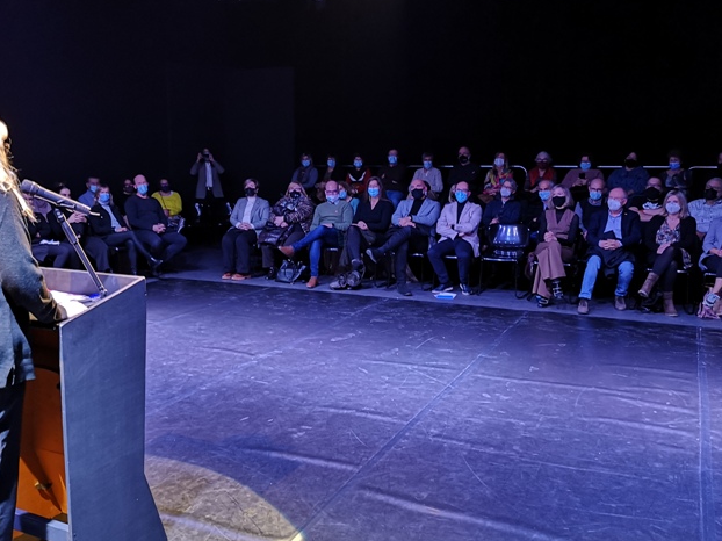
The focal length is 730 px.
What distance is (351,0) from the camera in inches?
461

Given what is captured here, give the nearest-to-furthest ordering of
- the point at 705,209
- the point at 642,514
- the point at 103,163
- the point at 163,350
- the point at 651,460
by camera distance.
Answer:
the point at 642,514
the point at 651,460
the point at 163,350
the point at 705,209
the point at 103,163

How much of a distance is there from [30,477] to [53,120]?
786 cm

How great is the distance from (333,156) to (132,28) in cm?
362

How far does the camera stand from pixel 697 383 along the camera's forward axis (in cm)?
480

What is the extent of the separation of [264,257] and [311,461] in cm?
561

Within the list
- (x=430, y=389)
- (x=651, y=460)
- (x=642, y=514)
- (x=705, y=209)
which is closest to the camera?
(x=642, y=514)

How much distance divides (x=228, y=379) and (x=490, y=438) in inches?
72.4

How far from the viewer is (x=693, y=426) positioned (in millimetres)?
4025

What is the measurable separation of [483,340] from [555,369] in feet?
2.86

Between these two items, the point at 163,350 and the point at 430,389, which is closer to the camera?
the point at 430,389

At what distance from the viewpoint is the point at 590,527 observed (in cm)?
291

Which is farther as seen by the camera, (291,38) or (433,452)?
(291,38)

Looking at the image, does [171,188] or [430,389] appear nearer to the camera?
[430,389]

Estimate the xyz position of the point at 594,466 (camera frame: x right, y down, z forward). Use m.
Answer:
(1.10, 0.92, 3.49)

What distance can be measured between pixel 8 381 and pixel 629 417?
10.9 feet

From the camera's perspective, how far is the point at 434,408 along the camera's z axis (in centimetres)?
425

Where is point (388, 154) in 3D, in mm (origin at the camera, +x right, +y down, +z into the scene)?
(408, -1743, 10957)

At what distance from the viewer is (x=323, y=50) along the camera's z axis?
12.1 meters

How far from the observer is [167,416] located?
4.10m

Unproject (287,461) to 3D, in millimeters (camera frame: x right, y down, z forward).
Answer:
(-354, 914, 3487)

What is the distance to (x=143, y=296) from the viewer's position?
2410 mm

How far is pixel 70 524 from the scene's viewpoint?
2.22 m
